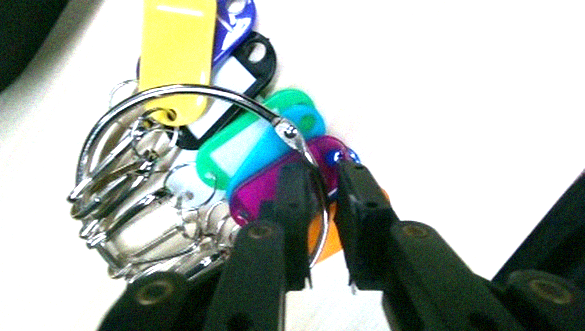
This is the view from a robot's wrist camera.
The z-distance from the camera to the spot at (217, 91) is 9.4 cm.
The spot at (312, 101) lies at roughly 10.8 cm from the camera.
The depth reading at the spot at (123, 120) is 10.2 cm.
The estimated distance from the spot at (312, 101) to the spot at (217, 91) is 3.4 cm.
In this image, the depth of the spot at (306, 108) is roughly 10.5 cm.
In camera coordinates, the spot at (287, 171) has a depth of 8.8 cm.
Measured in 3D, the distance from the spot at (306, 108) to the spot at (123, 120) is 6.3 cm.
